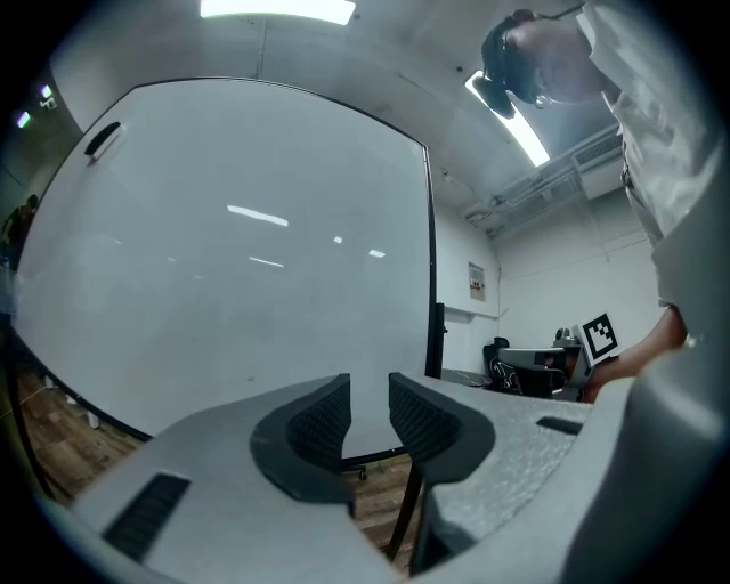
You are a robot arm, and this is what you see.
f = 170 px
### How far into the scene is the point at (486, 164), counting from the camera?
Approximately 1.83 m.

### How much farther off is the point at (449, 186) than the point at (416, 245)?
By about 1.78 m.

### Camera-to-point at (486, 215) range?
It's roughly 2.52 m from the lens.

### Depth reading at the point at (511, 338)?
Estimated at 2.39 m.

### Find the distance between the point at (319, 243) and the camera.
It's roughly 0.29 m from the lens.

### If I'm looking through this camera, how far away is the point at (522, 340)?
2.20 m or so.

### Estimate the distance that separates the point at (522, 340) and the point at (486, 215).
roughly 2.21 m

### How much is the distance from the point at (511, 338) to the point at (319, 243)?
The distance is about 3.39 m.

